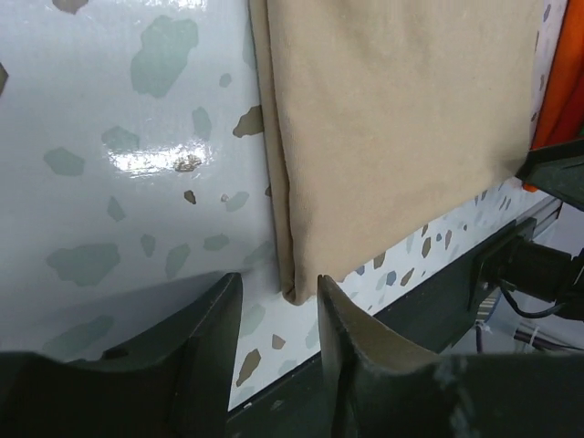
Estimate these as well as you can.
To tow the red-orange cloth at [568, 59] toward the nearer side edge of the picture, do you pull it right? yes
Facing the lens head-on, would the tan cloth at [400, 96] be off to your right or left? left
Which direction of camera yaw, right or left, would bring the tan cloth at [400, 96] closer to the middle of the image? right
